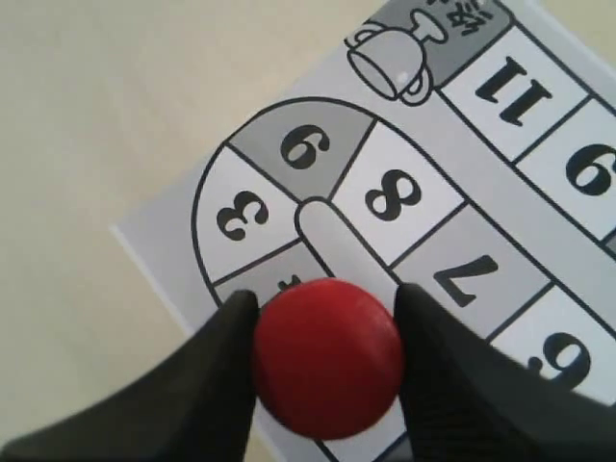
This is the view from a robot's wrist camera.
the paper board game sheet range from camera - 207 mm
